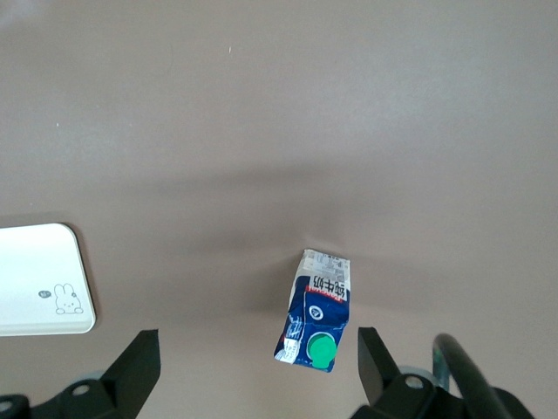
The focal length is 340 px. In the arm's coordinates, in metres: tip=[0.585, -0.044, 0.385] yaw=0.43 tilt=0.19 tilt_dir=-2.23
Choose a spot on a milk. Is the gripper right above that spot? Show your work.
Milk: at (315, 319)
Going straight down, the gripper lands at: (312, 199)
Offset right in the picture ≈ 0.016 m
Offset up in the picture ≈ -0.101 m
Picture right, in the arm's axes = (cos(yaw), sin(yaw)) = (cos(0.43), sin(0.43)) = (0.909, 0.417)
Picture up, in the arm's axes = (-sin(yaw), cos(yaw)) = (-0.417, 0.909)
Move = offset right × picture right + offset up × picture up = 0.016 × (0.909, 0.417) + (-0.101) × (-0.417, 0.909) = (0.057, -0.085) m
Target = tip + move = (0.585, -0.044) + (0.057, -0.085) = (0.642, -0.129) m
Length of the move = √(0.057² + (-0.085)²) = 0.102 m
Lined up (within 0.02 m)? 0.102 ≥ 0.02, so no
